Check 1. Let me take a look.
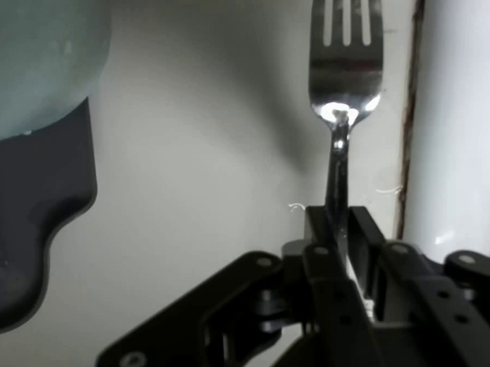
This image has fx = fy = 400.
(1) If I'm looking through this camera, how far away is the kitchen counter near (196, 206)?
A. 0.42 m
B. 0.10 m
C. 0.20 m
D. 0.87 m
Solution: C.
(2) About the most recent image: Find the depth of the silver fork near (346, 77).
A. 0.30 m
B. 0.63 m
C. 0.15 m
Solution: C.
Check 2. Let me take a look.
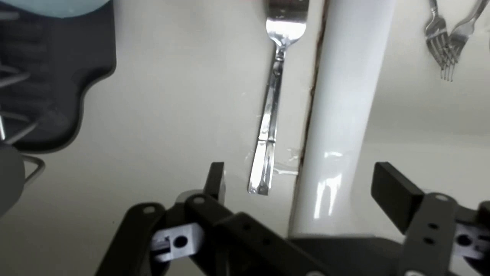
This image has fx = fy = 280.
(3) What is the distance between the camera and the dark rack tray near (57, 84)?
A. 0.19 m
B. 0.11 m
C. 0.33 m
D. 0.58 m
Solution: A.
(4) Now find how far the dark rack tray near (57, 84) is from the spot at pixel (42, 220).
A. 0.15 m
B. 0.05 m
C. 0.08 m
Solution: A.
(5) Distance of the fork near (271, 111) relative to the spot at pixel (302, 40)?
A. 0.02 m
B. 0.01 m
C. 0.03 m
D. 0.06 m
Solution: D.
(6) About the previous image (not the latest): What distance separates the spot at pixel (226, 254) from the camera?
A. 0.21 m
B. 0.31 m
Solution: A.
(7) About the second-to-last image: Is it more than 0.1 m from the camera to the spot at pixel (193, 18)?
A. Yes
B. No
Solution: A.
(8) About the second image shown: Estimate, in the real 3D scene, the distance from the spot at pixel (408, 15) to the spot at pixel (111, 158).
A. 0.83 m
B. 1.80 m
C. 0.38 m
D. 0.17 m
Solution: C.
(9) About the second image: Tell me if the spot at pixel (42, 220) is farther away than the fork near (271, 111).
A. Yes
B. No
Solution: A.
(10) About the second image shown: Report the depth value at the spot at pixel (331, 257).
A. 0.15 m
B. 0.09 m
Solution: B.
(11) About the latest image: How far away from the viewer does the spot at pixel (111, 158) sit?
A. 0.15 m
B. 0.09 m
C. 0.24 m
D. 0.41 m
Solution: C.
